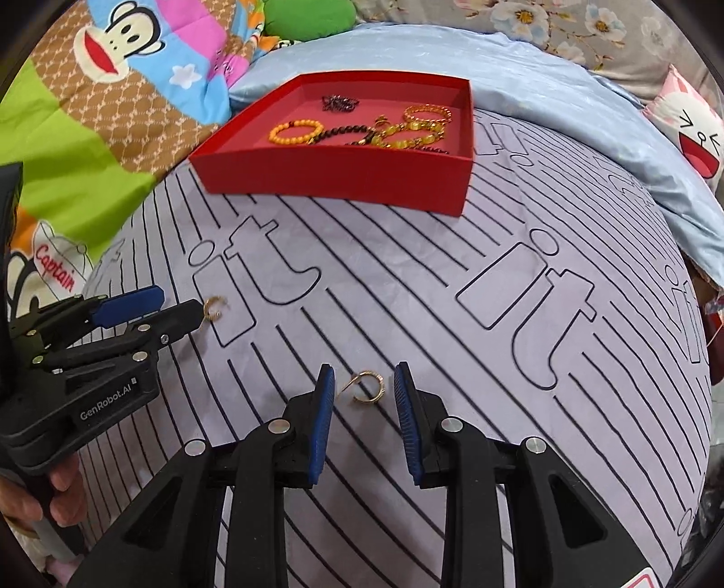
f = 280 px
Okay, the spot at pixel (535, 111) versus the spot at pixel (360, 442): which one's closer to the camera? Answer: The spot at pixel (360, 442).
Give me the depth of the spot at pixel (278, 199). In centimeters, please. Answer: 21.8 centimeters.
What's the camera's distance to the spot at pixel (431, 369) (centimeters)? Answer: 14.1 centimeters.
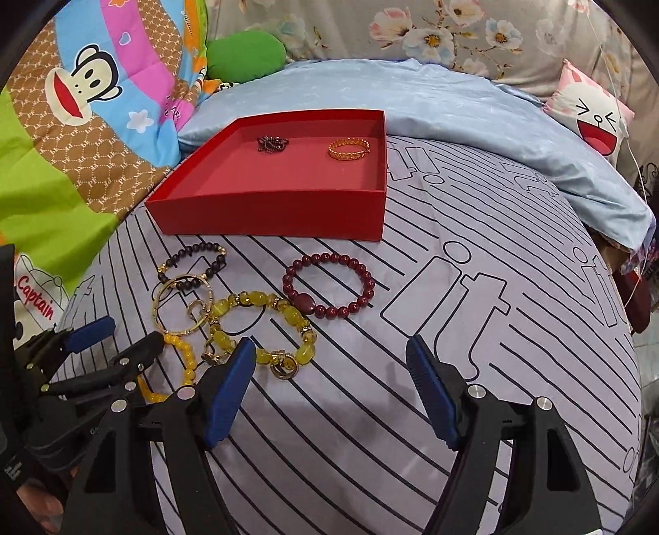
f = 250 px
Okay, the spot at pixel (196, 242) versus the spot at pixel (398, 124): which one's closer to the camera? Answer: The spot at pixel (196, 242).
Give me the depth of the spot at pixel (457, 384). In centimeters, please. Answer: 7.8 centimeters.
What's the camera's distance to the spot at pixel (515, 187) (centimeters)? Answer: 26.4 centimeters.
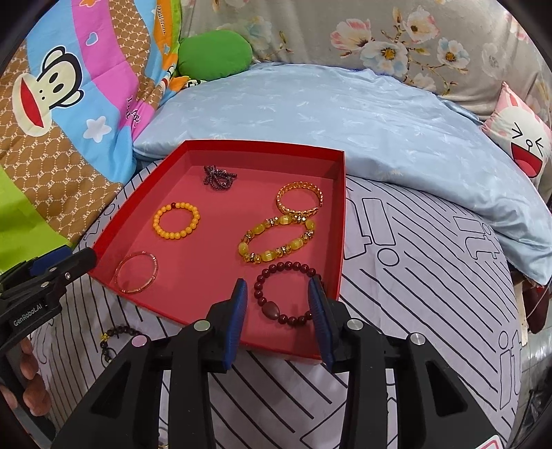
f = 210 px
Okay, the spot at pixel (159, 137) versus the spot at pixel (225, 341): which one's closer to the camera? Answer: The spot at pixel (225, 341).
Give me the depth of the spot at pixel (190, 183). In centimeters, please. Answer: 29.6 centimeters.
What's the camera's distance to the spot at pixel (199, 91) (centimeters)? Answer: 55.3 centimeters.
